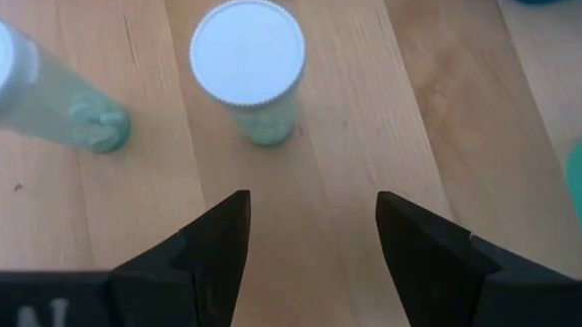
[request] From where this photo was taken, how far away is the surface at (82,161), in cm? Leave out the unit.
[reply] 13.0
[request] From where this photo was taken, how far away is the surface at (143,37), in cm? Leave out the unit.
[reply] 13.8
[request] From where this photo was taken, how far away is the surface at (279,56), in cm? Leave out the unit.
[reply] 7.3
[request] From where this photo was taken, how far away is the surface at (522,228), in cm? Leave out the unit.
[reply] 12.8
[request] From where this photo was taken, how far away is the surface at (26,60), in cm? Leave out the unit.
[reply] 7.5
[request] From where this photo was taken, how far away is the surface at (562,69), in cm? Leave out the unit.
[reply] 13.8
